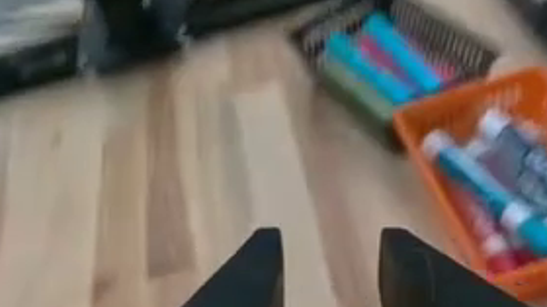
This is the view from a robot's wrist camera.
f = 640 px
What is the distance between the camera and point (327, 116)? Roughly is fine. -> 55 cm.
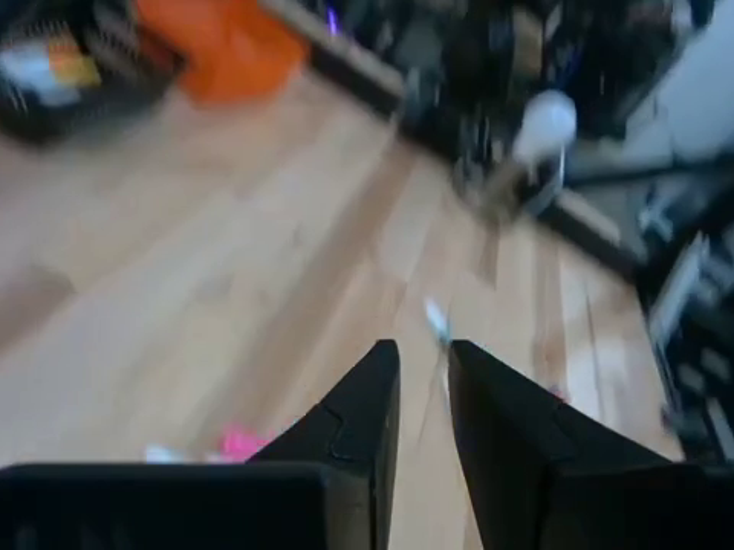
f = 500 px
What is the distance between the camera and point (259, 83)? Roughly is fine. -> 51 cm.
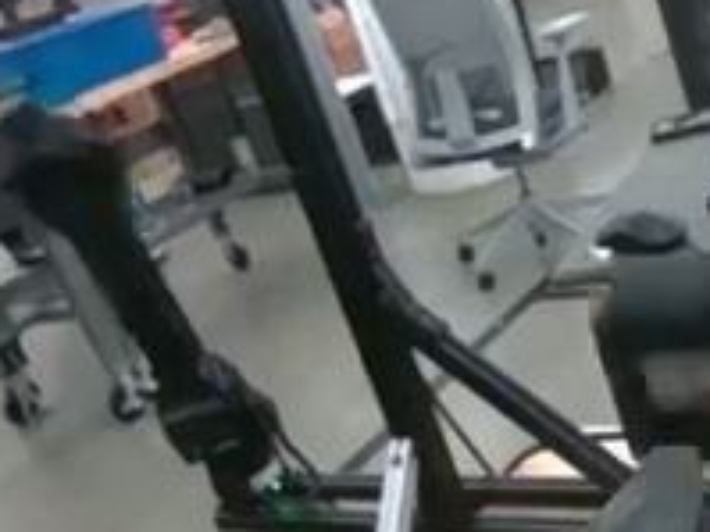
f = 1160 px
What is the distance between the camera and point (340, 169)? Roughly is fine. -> 91 cm.
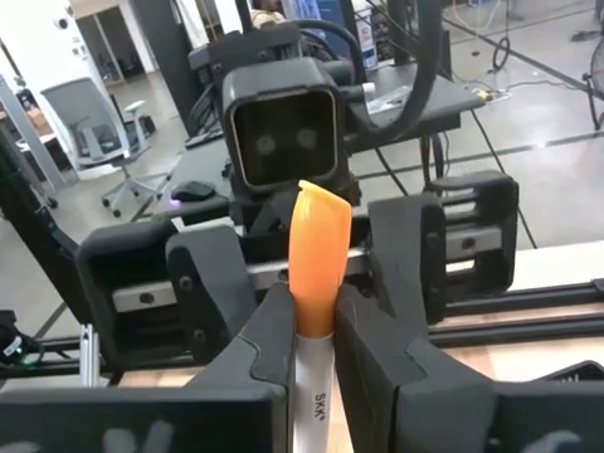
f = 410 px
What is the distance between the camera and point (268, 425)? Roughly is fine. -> 4 cm.
